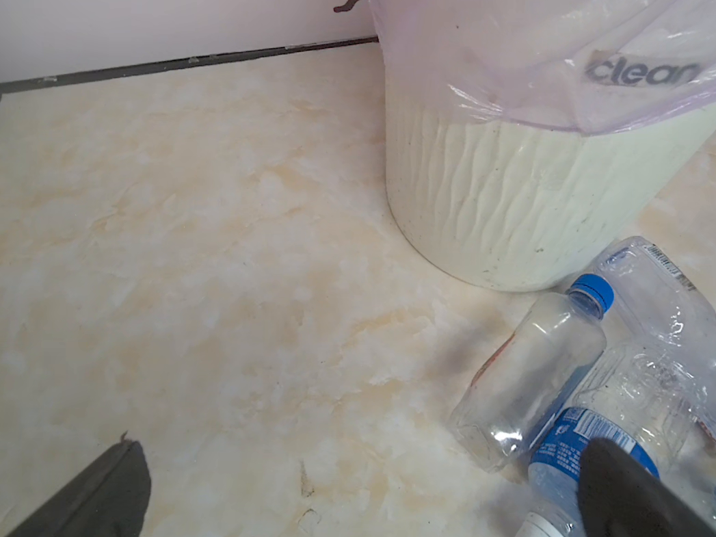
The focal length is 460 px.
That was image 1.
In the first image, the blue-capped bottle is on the right.
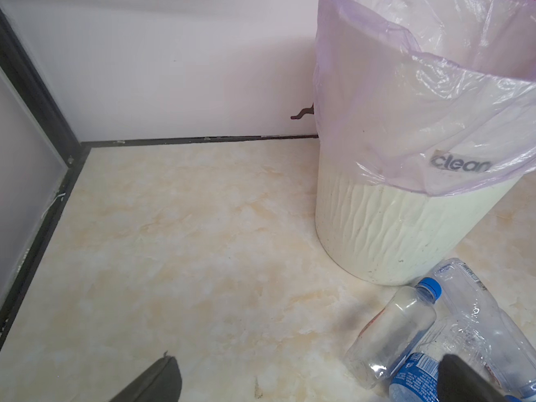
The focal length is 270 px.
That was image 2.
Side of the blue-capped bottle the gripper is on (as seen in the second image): left
